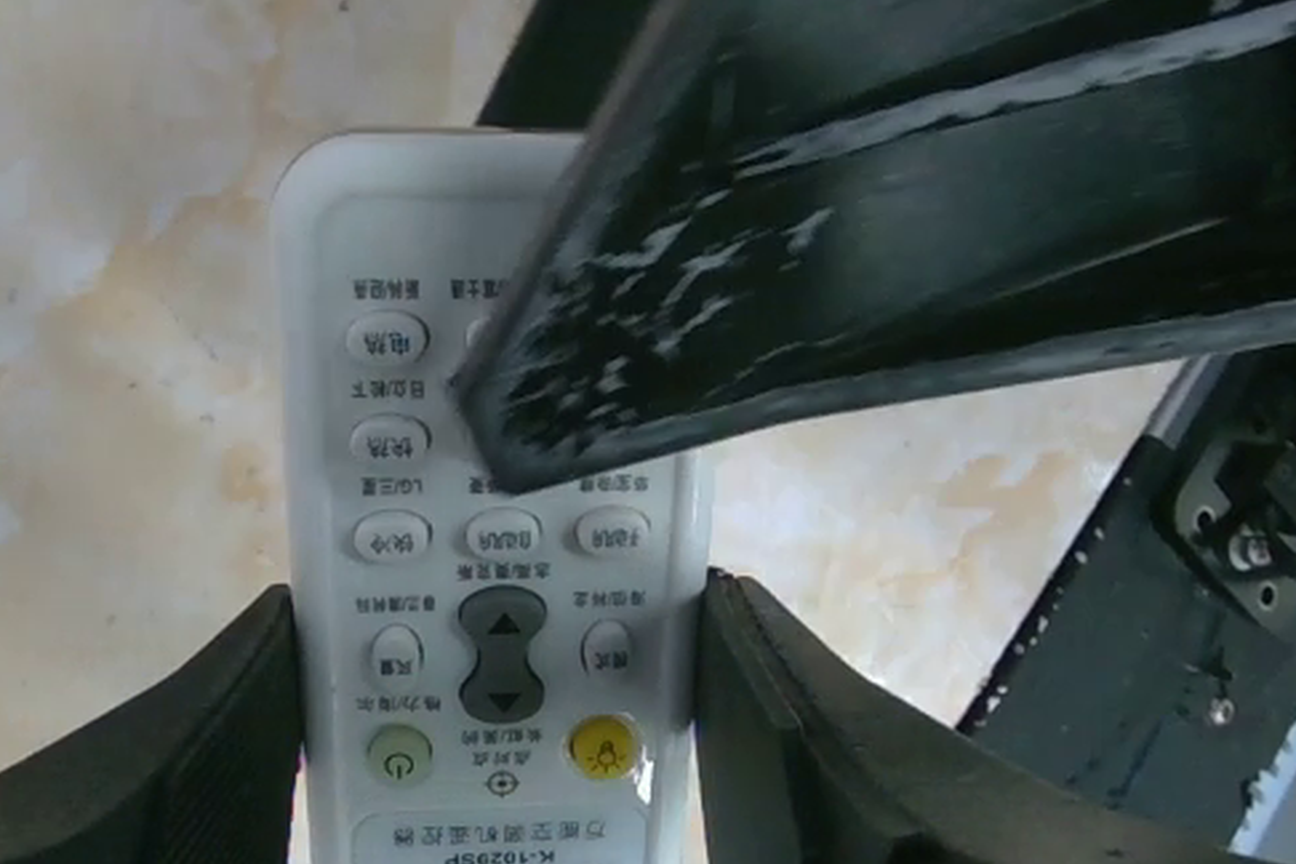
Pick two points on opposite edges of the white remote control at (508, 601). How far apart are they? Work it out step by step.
Real size: about 4.6 cm
Edge pixels: (296, 613), (701, 591)
Size in the image = sqrt((701 - 296)^2 + (613 - 591)^2) = 406 px
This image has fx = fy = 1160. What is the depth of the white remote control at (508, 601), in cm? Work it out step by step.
Distance from the camera = focal length * real size / size in the image = 1160 * 4.6 / 406 = 13.1 cm
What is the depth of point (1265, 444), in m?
0.377
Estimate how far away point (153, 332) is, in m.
0.250
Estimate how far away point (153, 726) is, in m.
0.094
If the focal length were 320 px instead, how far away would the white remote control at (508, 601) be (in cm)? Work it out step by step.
Distance from the camera = focal length * real size / size in the image = 320 * 4.6 / 406 = 3.6 cm
